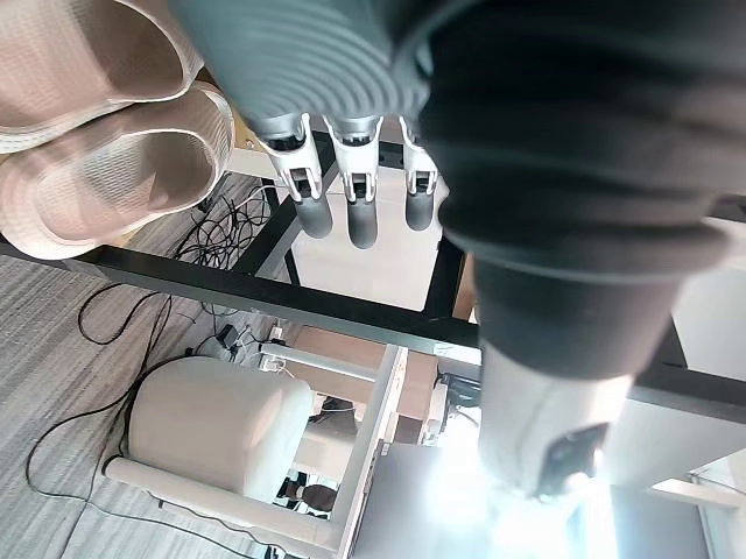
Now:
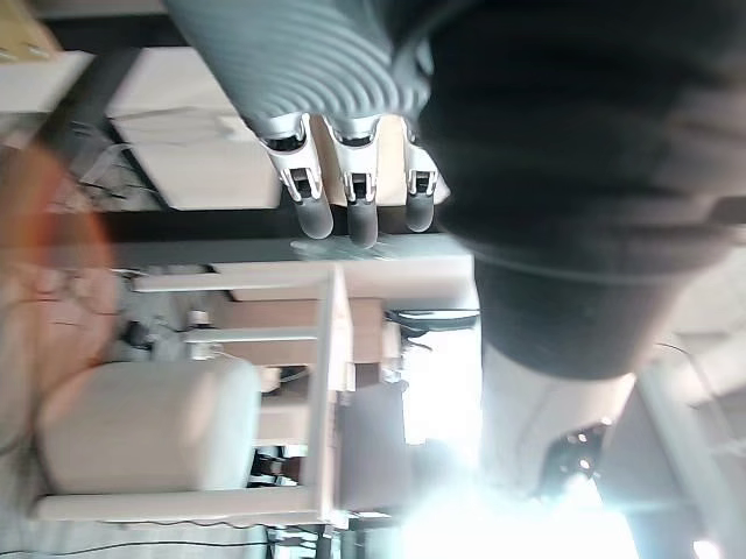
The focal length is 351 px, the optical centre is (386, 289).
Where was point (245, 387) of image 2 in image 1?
[300, 409]
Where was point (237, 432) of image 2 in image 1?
[282, 450]
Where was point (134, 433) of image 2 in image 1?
[206, 424]
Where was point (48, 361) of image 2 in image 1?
[160, 342]
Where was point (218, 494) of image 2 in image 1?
[254, 503]
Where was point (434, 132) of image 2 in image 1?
on the gripper
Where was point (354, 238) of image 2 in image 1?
on the gripper
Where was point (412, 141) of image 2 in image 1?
on the gripper
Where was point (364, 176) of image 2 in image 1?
on the gripper
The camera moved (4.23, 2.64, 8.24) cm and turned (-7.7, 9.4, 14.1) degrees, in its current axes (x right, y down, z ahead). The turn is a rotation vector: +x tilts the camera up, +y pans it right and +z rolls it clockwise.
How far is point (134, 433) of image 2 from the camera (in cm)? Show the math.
In image 1: (206, 424)
Lens distortion: small
Without the rotation = (206, 424) rotated by (7.7, -9.4, -14.1) degrees = (175, 430)
Shift in x = 175 - 134 = 41 px
Pixels from centre = 175 - 386 = -211 px
Depth = (focal length * move right - pixels from centre * move ahead) / shift = (351 * 4.23 - (-211) * 8.24) / 41 = (1484.73 - (-1738.64)) / 41 = 3223.37 / 41 = 78.6 cm
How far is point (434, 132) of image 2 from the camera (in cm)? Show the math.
In image 1: it moves with the camera, so can't triangulate
Estimated depth: about 5.7 cm
